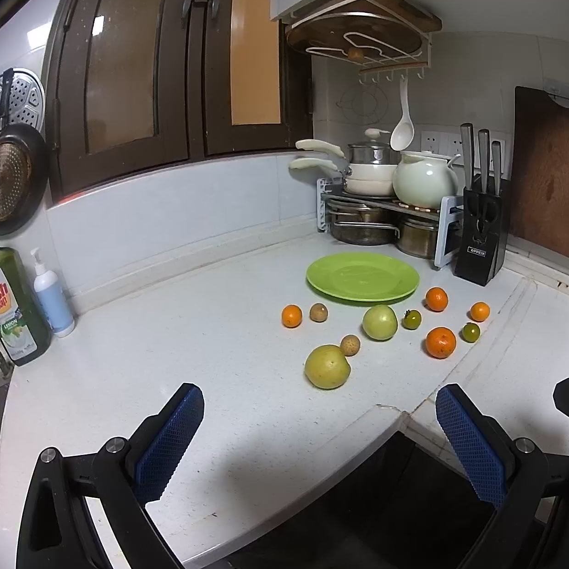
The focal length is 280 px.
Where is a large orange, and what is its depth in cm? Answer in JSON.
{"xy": [441, 341], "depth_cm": 33.9}
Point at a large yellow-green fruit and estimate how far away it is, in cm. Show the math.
Position in the image: (326, 365)
Endpoints: (316, 348), (336, 387)
Apparent span = sqrt((336 - 316)^2 + (387 - 348)^2) = 44 px
Physical span ≈ 4.9 cm
Distance from the camera = focal length * physical span / apparent span = 280 * 4.9 / 44 = 31.2 cm
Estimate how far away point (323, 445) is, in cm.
25.1
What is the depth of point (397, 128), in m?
0.617
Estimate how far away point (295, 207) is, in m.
0.782
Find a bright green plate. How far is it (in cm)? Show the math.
Position in the image: (349, 276)
Endpoints: (306, 274), (418, 280)
Apparent span = sqrt((418 - 306)^2 + (280 - 274)^2) = 112 px
Physical span ≈ 21.9 cm
Distance from the camera = focal length * physical span / apparent span = 280 * 21.9 / 112 = 54.8 cm
